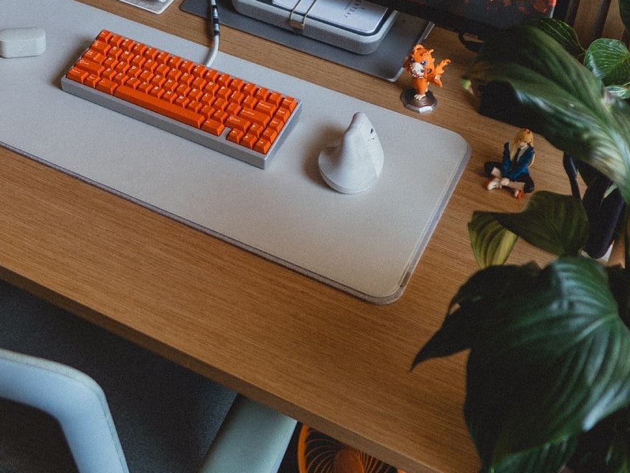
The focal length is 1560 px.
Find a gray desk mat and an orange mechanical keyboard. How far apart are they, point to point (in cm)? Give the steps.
Gray desk mat: pixel (176, 163), depth ≈ 203.3 cm
Orange mechanical keyboard: pixel (182, 96), depth ≈ 208.5 cm
Offset across the image ≈ 8.6 cm
Depth offset = 208.5 − 203.3 = 5.2 cm
Total distance = √(offset across the image² + depth offset²) = √(8.6² + 5.2²) = 10.0 cm
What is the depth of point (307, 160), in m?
2.04
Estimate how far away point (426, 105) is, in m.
2.13
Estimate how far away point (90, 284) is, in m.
1.88
